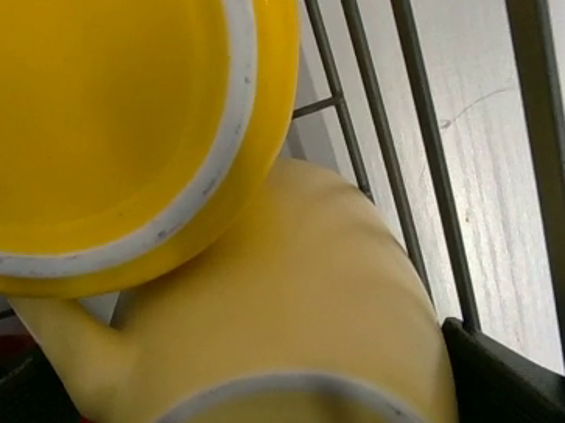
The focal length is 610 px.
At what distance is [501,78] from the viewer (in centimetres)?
20.1

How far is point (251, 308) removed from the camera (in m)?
0.100

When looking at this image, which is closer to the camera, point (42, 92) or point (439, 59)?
point (42, 92)

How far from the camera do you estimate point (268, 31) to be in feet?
0.297

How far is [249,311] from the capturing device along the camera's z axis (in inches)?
3.92

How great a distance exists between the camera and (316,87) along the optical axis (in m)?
0.196

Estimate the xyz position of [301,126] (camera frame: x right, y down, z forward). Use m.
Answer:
(0.006, -0.027, 0.199)

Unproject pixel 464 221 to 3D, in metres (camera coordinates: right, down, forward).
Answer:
(0.063, 0.004, 0.214)

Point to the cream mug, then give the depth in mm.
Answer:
(305, 395), 89 mm

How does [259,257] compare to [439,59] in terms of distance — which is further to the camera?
[439,59]

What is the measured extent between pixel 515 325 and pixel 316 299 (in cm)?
15.1

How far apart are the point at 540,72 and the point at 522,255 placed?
0.456ft

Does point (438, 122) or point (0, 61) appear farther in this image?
point (438, 122)

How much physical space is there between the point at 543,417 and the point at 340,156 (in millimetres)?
127

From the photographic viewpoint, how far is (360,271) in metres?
0.115

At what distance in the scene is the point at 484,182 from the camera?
8.28 inches

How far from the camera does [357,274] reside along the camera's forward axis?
11.3 cm

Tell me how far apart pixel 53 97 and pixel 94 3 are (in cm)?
1.5

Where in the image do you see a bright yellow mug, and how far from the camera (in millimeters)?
[8,53], 89 millimeters
